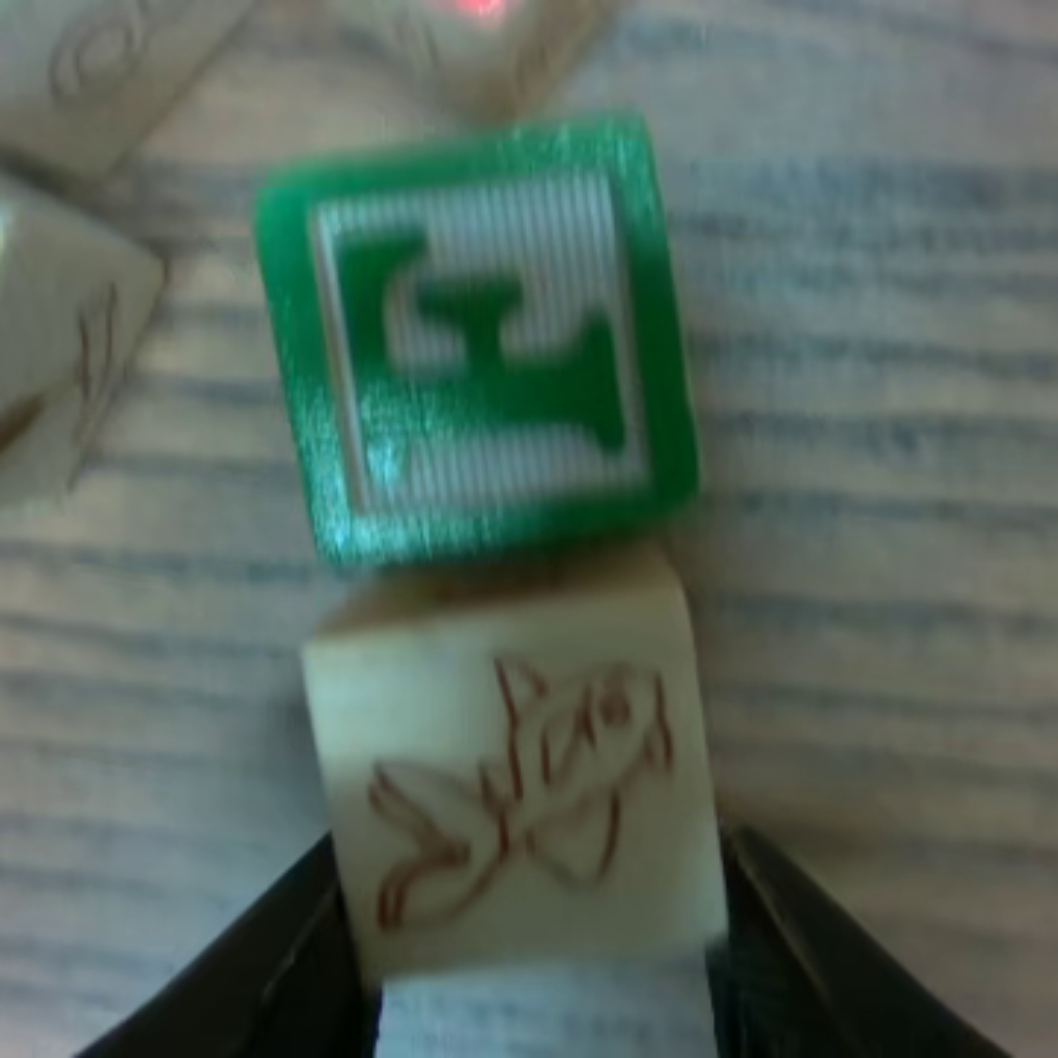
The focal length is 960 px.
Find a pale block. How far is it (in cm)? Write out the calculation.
Location: (501, 689)
Edges: (326, 793), (702, 745)
Size in pixels = sqrt((702 - 326)^2 + (793 - 745)^2) = 379 px
True size: about 2.9 cm
Distance = focal length * true size / size in pixels = 960 * 2.9 / 379 = 7.3 cm
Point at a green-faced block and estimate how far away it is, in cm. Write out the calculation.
Location: (468, 265)
Edges: (446, 144), (513, 547)
Size in pixels = sqrt((513 - 446)^2 + (547 - 144)^2) = 409 px
True size: about 2.9 cm
Distance = focal length * true size / size in pixels = 960 * 2.9 / 409 = 6.8 cm
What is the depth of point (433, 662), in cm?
7.0
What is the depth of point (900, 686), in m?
0.103
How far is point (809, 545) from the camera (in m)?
0.101
